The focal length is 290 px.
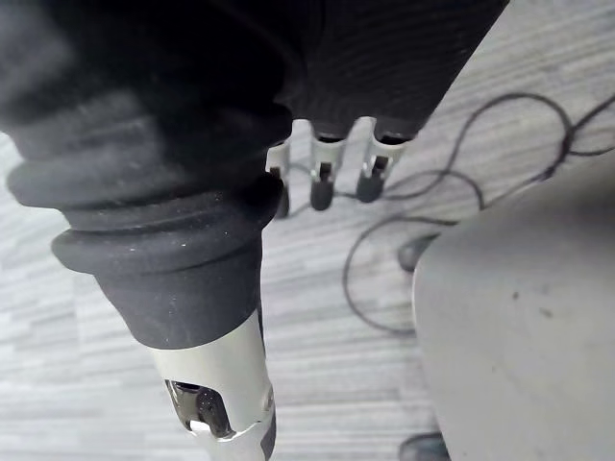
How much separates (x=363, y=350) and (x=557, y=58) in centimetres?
59.9

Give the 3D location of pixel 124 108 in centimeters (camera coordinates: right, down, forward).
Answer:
(-2.8, -2.1, 4.6)

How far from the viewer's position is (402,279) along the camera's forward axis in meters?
0.522

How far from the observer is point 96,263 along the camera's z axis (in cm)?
5.8

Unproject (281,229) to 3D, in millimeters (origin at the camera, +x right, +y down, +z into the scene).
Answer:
(-39, -27, 611)

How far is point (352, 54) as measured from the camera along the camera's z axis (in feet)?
0.260

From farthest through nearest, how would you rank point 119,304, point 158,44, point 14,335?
point 14,335 > point 119,304 > point 158,44

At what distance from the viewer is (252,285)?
7.5cm

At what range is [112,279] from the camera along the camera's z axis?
6.2cm

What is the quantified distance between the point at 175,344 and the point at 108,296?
0.063 ft

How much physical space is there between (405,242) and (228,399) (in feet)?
1.633

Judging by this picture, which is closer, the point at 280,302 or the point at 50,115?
the point at 50,115

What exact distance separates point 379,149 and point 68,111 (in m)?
0.117

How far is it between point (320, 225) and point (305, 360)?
265 millimetres

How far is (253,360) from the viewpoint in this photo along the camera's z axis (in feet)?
0.270

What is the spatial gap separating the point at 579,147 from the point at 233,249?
0.627 meters

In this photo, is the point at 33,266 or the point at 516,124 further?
the point at 33,266

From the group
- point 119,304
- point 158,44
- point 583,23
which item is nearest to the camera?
point 158,44

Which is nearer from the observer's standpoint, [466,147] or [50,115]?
[50,115]

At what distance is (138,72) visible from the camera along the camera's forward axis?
0.147ft

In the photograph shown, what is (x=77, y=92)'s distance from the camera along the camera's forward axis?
4.4 centimetres

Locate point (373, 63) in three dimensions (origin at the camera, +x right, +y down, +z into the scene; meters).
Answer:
(0.021, -0.051, 0.083)

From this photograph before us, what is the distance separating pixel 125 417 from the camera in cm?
69.8
